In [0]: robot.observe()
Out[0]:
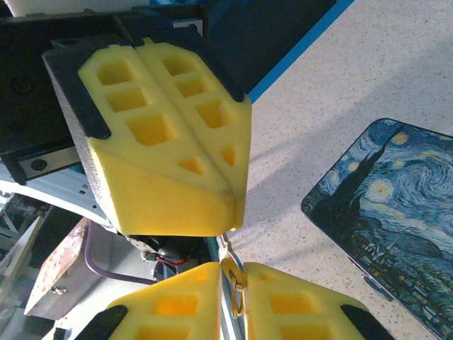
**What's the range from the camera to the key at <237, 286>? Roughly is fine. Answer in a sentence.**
Relative to the camera, the key at <237, 286> sits at a depth of 8 cm.

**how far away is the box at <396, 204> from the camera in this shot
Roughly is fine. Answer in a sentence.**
The distance between the lens and the box at <396, 204> is 23 cm.

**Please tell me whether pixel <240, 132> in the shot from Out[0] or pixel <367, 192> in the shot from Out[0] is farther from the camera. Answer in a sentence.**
In terms of distance to the camera, between pixel <240, 132> in the shot from Out[0] and pixel <367, 192> in the shot from Out[0] the larger belongs to pixel <367, 192> in the shot from Out[0].

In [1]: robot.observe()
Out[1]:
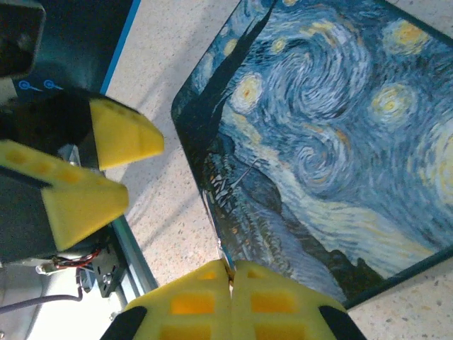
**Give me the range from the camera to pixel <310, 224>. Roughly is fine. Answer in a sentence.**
The range from the camera to pixel <310, 224> is 11 cm.

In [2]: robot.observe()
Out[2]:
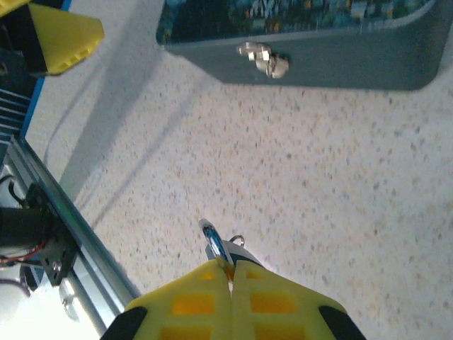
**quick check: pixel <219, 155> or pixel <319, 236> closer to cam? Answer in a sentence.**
From the camera's viewpoint, the closer of pixel <219, 155> and pixel <319, 236> is pixel <319, 236>.

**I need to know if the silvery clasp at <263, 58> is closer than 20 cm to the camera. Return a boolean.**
True

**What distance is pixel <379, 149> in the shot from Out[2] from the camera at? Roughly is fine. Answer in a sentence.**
Pixel <379, 149> in the shot from Out[2] has a depth from the camera of 17 cm.

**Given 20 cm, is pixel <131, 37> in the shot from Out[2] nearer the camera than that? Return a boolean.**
False

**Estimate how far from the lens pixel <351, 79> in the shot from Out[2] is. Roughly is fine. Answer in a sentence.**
Pixel <351, 79> in the shot from Out[2] lies at roughly 17 cm from the camera.

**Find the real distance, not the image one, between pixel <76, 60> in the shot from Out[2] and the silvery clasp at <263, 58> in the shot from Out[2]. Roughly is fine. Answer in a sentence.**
Measured in 3D, the distance from pixel <76, 60> in the shot from Out[2] to the silvery clasp at <263, 58> in the shot from Out[2] is 20 cm.

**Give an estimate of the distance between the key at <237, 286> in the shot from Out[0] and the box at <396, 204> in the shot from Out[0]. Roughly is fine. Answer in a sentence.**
The distance of the key at <237, 286> in the shot from Out[0] from the box at <396, 204> in the shot from Out[0] is about 20 cm.

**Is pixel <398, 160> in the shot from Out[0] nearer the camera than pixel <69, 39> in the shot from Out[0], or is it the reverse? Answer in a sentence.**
Checking pixel <398, 160> in the shot from Out[0] against pixel <69, 39> in the shot from Out[0], the one with less depth is pixel <69, 39> in the shot from Out[0].

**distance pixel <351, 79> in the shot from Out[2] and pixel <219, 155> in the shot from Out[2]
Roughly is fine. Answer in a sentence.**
The distance of pixel <351, 79> in the shot from Out[2] from pixel <219, 155> in the shot from Out[2] is about 12 cm.

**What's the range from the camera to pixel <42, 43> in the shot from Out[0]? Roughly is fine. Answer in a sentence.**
The distance from the camera to pixel <42, 43> in the shot from Out[0] comes out to 9 cm.

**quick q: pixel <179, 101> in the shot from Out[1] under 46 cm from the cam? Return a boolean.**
True

